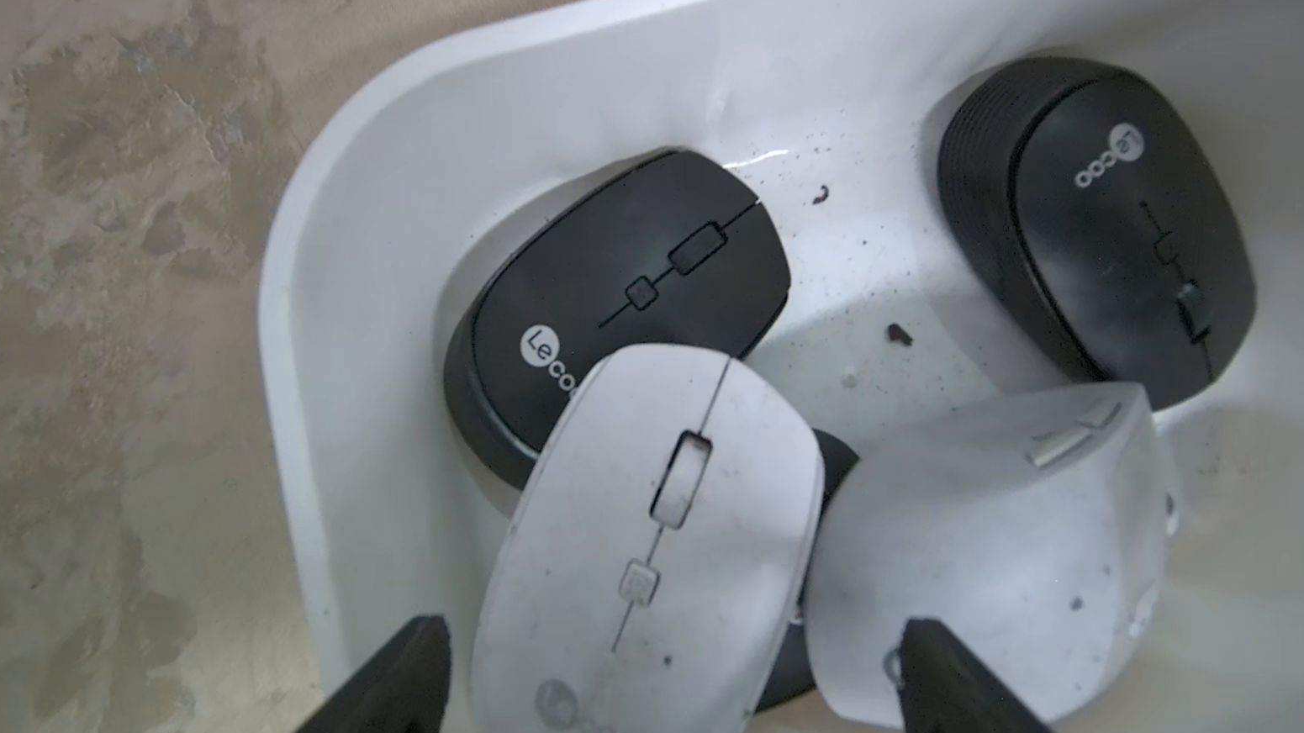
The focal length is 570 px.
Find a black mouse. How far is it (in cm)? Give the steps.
Position in the image: (625, 274)
Edges: (446, 402), (767, 214)
Span in pixels = sqrt((767 - 446)^2 + (402 - 214)^2) = 372 px
Actual span ≈ 9.2 cm
Distance from the camera = focal length * actual span / span in pixels = 570 * 9.2 / 372 = 14.1 cm
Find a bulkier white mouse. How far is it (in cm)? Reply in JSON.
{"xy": [993, 554], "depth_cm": 11.3}
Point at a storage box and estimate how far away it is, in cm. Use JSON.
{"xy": [285, 361], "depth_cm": 9.6}
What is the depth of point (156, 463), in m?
0.157
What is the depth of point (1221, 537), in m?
0.165
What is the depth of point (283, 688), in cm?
15.5
